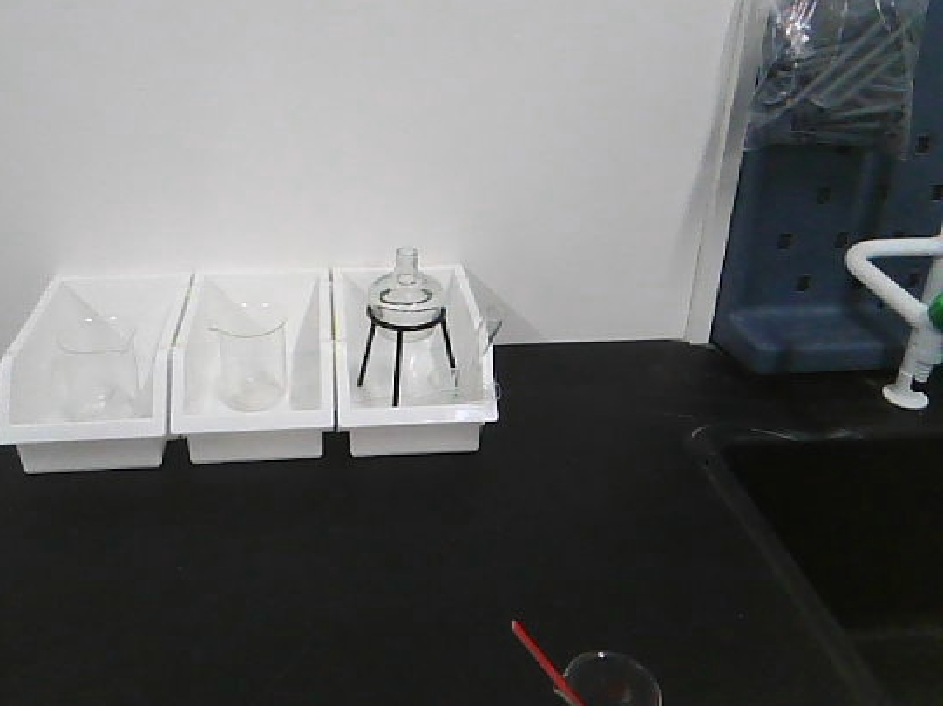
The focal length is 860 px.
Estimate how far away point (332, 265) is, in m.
1.001
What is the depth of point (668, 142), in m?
0.979
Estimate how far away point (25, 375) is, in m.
0.838
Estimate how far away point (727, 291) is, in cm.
102.8
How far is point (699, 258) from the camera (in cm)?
103.9
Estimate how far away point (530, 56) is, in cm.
92.4
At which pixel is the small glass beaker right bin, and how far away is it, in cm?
(474, 372), 84.0 cm
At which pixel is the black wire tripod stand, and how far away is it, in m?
(400, 330), 0.871 m
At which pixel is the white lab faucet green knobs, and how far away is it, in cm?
(898, 300), 77.1 cm
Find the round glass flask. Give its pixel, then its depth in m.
(407, 307), 0.875 m
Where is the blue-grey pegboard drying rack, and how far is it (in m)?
(790, 302), 1.042 m
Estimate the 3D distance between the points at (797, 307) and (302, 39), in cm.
67.1
